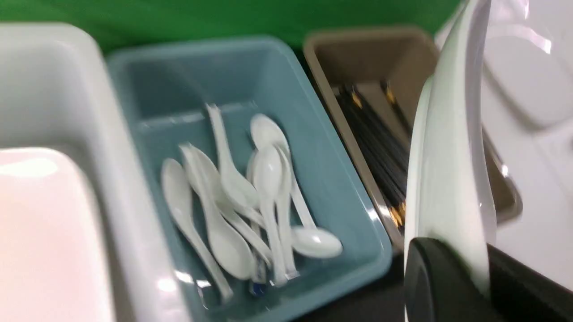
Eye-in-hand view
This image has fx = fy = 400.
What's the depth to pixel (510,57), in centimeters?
80.5 centimeters.

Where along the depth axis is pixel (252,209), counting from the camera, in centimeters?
45.8 centimeters.

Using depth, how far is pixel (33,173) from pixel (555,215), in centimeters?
74.5 centimeters.

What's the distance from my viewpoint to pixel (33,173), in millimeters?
345 millimeters.

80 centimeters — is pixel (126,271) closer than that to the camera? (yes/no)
Yes.

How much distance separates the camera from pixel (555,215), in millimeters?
678 millimeters.

